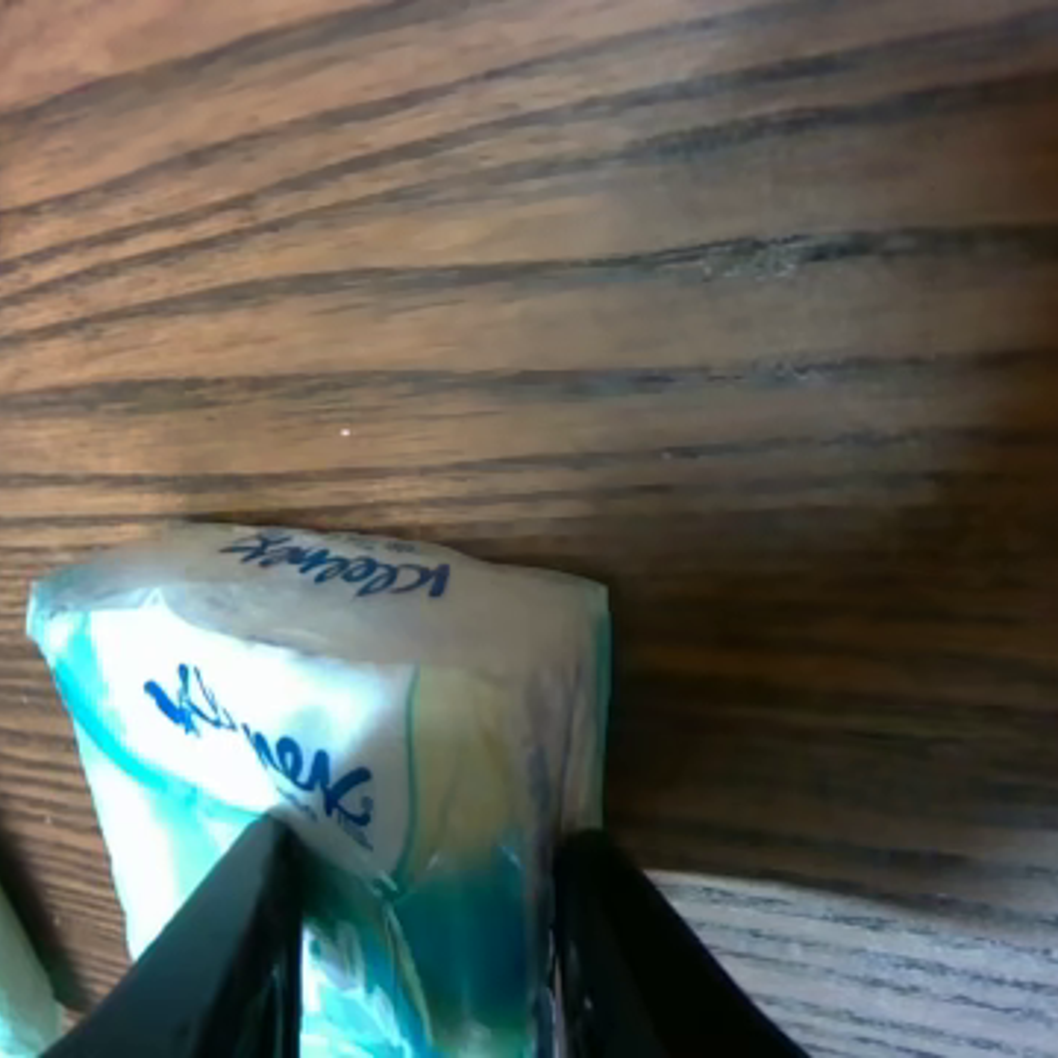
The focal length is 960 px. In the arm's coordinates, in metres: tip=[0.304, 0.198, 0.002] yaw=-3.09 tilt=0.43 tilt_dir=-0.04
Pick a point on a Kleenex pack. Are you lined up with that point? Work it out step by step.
Kleenex pack: pixel (339, 680)
Spot straight below the gripper: (456, 873)
Offset right in the picture ≈ -0.008 m
Offset up in the picture ≈ 0.024 m
Picture right, in the arm's axes = (cos(yaw), sin(yaw)) = (cos(-3.09), sin(-3.09)) = (-0.999, -0.052)
Picture up, in the arm's axes = (-sin(yaw), cos(yaw)) = (0.052, -0.999)
Move = offset right × picture right + offset up × picture up = -0.008 × (-0.999, -0.052) + 0.024 × (0.052, -0.999) = (0.009, -0.024) m
Goal = tip + move = (0.304, 0.198) + (0.009, -0.024) = (0.313, 0.174) m
Length of the move = √(0.009² + (-0.024)²) = 0.026 m
Lined up (within 0.02 m)? 0.026 ≥ 0.02, so no
